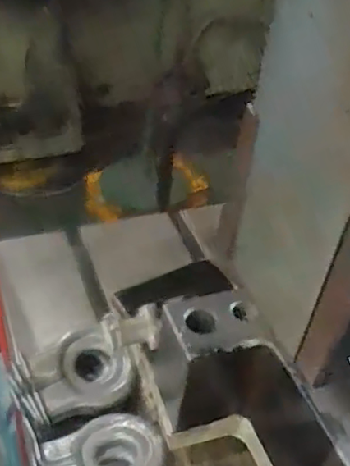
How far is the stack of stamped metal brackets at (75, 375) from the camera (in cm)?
66.1
